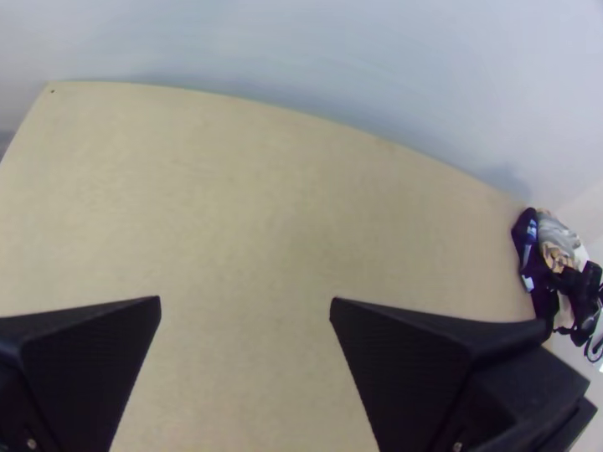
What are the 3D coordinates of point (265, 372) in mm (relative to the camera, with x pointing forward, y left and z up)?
(277, 33, -155)

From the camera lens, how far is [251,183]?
0.355m

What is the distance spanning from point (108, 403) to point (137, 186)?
301 mm

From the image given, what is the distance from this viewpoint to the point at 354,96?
43.5 cm

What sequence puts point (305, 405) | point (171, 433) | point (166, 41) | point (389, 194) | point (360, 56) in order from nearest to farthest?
point (171, 433) → point (305, 405) → point (166, 41) → point (360, 56) → point (389, 194)

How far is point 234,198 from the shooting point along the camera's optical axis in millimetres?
338

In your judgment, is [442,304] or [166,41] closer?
[166,41]

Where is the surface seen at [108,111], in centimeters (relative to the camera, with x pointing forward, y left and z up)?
(32.4, 26.9, 17.0)

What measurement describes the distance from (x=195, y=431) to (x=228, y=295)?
15.6cm

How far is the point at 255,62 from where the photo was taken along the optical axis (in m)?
0.371

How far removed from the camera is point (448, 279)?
16.26 inches

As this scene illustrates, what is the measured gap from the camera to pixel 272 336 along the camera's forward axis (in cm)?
29.4

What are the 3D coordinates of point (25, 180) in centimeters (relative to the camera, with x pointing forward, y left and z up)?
(24.6, 35.5, 6.5)

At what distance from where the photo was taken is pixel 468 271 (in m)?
0.437

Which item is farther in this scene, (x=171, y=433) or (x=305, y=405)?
(x=305, y=405)

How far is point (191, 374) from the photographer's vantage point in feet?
0.820

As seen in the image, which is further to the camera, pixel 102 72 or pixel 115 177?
pixel 102 72

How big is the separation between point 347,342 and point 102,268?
0.911ft

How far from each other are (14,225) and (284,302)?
352 millimetres

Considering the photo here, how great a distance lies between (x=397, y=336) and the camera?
71mm

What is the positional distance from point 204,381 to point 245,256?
14.4 cm

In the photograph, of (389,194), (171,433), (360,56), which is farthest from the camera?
(389,194)

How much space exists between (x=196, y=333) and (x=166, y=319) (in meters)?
0.035
